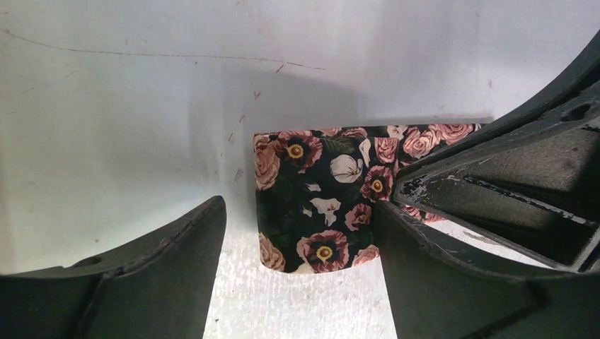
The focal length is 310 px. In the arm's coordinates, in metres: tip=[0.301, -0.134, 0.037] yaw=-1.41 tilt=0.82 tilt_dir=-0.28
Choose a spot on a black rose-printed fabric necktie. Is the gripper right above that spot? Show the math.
Black rose-printed fabric necktie: pixel (327, 169)
Going straight down, the gripper lands at: (297, 206)
Offset right in the picture ≈ 0.008 m
Offset up in the picture ≈ 0.020 m
Picture right, in the arm's axes = (cos(yaw), sin(yaw)) = (cos(-1.41), sin(-1.41)) = (0.160, -0.987)
Picture up, in the arm's axes = (-sin(yaw), cos(yaw)) = (0.987, 0.160)
Move = offset right * picture right + offset up * picture up = 0.008 * (0.160, -0.987) + 0.020 * (0.987, 0.160) = (0.021, -0.005) m
Goal = tip + move = (0.301, -0.134) + (0.021, -0.005) = (0.322, -0.139) m
Distance to move = sqrt(0.021^2 + (-0.005)^2) = 0.022 m
Lined up (within 0.02 m)? 0.022 >= 0.02, so no
